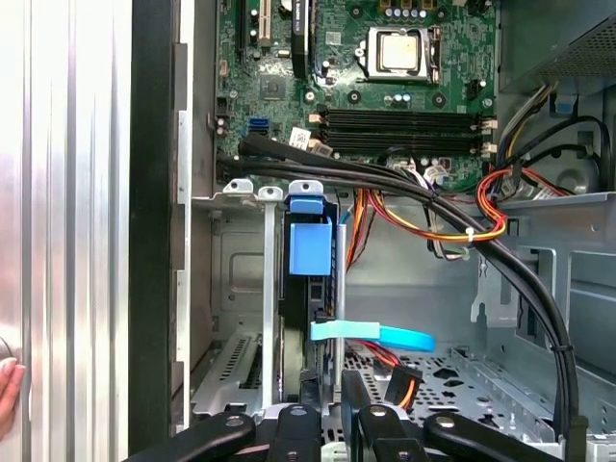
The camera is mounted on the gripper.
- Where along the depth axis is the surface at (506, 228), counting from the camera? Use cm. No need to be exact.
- 31 cm.
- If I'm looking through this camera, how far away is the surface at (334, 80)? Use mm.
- 330 mm.
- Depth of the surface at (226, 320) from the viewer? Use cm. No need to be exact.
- 35 cm.
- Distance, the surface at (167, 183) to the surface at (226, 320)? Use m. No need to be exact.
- 0.20 m.
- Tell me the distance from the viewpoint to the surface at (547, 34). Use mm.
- 278 mm.
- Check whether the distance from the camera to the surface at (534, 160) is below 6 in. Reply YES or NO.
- NO.
